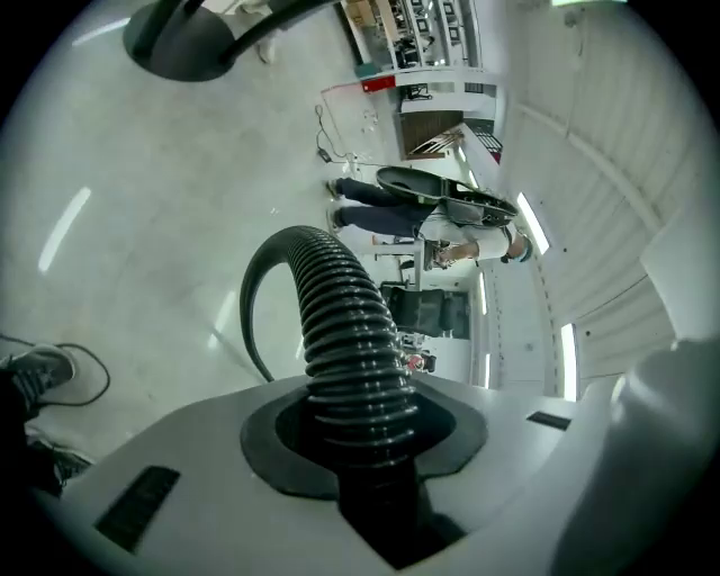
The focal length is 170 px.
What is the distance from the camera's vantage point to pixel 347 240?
176.8 centimetres

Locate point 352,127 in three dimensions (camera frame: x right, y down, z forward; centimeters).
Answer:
(-11.2, -191.5, 162.3)

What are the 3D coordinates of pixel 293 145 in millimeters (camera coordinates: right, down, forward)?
(-449, -919, 886)

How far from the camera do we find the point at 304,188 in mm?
1065

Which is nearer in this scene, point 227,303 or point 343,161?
point 227,303

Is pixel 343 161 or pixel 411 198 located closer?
pixel 411 198

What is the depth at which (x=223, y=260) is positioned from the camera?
61.5 cm

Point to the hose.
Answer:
(336, 315)

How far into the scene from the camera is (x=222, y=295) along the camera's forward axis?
0.619 m

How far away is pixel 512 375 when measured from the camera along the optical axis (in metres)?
2.682

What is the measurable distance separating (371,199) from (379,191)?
9.0cm

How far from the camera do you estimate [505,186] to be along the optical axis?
2.945 meters

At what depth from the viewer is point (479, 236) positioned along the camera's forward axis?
996 millimetres

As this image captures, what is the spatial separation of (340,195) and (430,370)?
3.479 meters

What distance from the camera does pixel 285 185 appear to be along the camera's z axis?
899mm

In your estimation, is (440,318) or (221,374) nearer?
(221,374)

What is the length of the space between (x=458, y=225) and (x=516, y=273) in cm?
338.3

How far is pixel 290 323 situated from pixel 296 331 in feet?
0.296
